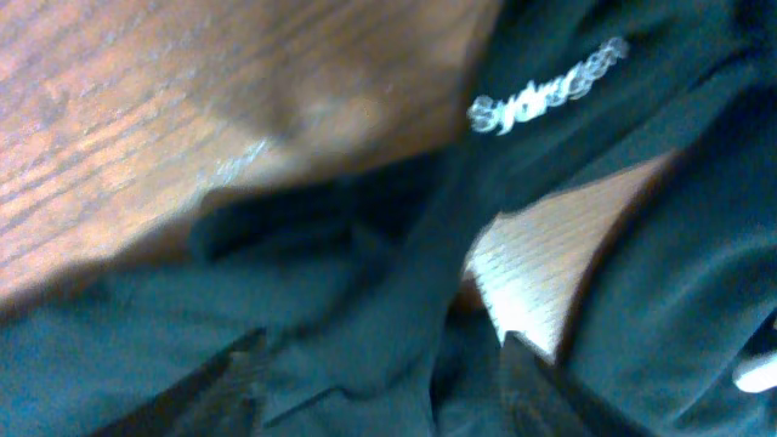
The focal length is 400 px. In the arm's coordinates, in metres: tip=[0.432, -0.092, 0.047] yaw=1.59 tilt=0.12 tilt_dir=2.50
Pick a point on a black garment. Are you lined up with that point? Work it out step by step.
Black garment: at (324, 268)
Going straight down, the gripper lands at: (375, 273)
Error right in the picture ~ -0.018 m
Error up in the picture ~ 0.001 m
Picture right, in the arm's axes = (cos(yaw), sin(yaw)) = (cos(1.59), sin(1.59)) = (-0.019, 1.000)
Picture up, in the arm's axes = (-sin(yaw), cos(yaw)) = (-1.000, -0.019)
Move = error right * picture right + error up * picture up = -0.018 * (-0.019, 1.000) + 0.001 * (-1.000, -0.019) = (-0.001, -0.018) m
New position = tip + move = (0.432, -0.092) + (-0.001, -0.018) = (0.431, -0.110) m
Length of the move = sqrt((-0.001)**2 + (-0.018)**2) = 0.018 m
Lined up (within 0.02 m)? 0.018 < 0.02, so yes
